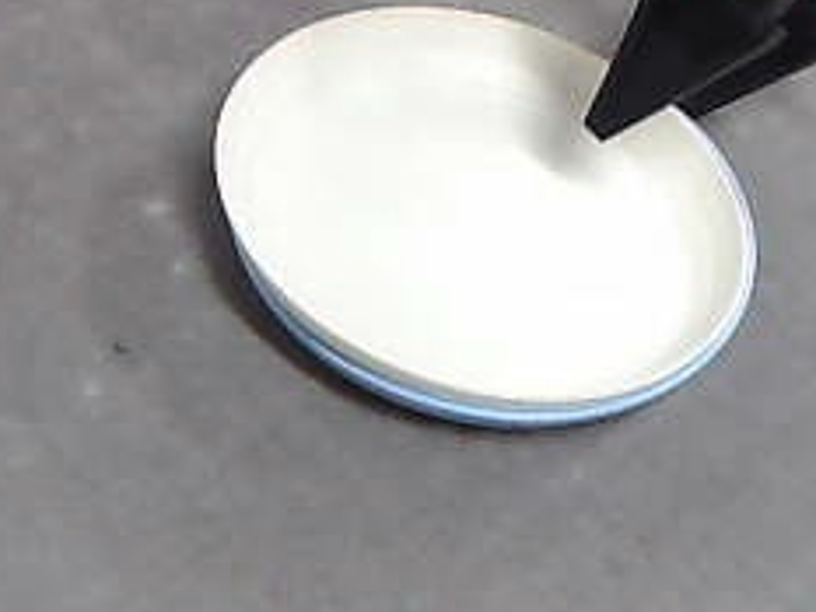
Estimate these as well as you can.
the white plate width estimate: 204 millimetres.
